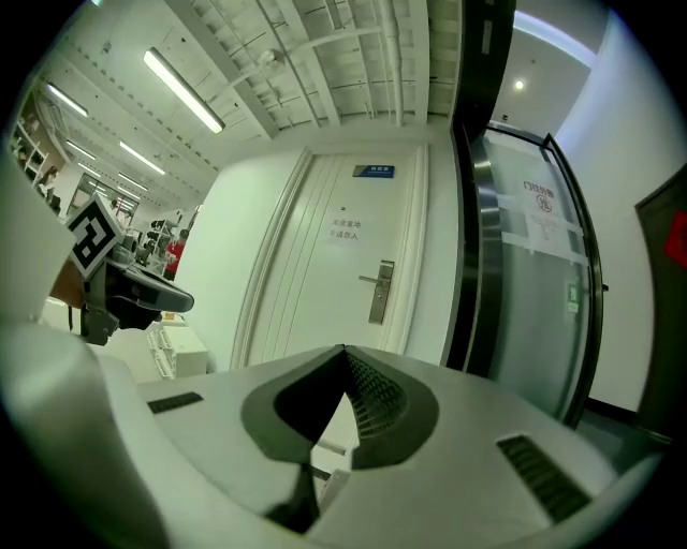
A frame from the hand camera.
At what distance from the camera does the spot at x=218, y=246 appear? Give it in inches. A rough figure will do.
48 in

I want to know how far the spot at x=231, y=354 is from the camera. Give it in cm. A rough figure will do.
92 cm

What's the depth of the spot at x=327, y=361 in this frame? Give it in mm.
87 mm

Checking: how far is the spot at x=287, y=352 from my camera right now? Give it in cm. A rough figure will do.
89 cm

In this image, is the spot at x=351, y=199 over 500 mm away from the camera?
yes

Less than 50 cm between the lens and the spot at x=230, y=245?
no

